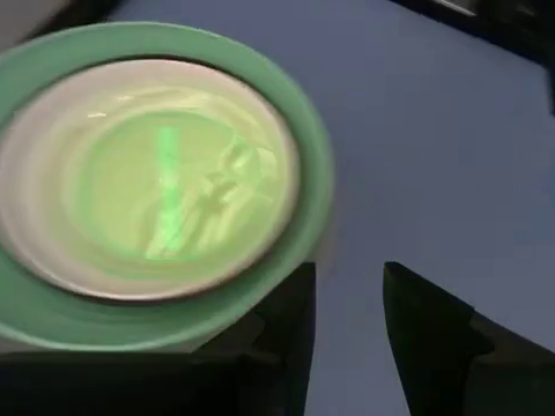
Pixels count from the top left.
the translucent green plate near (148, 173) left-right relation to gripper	left
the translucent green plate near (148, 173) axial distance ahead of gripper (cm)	15
